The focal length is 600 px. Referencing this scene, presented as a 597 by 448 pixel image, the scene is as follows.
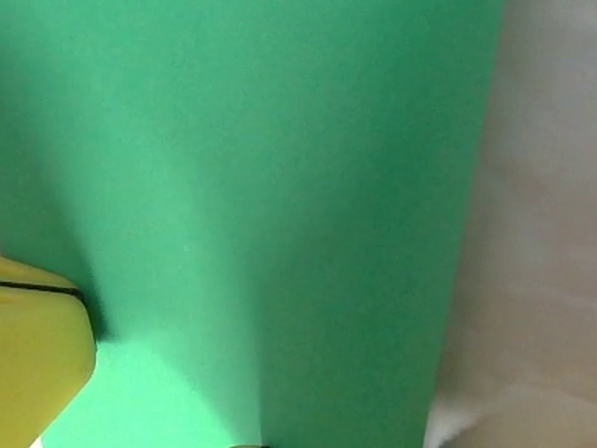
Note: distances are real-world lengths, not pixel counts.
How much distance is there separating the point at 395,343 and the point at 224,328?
0.03 metres

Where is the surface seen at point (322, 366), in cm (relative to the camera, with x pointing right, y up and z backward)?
(0.3, -2.0, -8.4)

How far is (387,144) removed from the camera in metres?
0.07

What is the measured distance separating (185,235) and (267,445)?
3.8cm

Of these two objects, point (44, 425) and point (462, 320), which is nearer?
point (462, 320)

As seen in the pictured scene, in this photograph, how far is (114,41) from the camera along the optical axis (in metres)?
0.08

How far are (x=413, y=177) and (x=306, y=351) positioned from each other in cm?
3.2

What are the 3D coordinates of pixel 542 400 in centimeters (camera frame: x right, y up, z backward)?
(3.0, -2.1, -6.9)

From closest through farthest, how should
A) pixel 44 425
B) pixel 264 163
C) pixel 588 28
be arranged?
1. pixel 588 28
2. pixel 264 163
3. pixel 44 425

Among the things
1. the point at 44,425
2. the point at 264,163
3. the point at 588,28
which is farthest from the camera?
the point at 44,425

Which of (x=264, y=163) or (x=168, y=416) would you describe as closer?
(x=264, y=163)

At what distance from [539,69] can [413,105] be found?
0.044 ft

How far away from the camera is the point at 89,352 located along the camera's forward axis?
4.26 inches

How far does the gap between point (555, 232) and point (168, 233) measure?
5.5cm

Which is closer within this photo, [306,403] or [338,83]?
[338,83]

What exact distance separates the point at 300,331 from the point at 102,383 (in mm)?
51

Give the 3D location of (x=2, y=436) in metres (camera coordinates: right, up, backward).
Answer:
(-0.044, -0.032, -0.092)

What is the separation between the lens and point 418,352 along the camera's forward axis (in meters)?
0.07

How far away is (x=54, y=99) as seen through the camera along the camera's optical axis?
0.09 metres

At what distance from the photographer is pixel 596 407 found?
0.217 ft

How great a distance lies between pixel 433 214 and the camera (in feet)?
0.22

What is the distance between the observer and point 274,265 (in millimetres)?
82

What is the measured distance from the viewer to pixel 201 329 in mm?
95
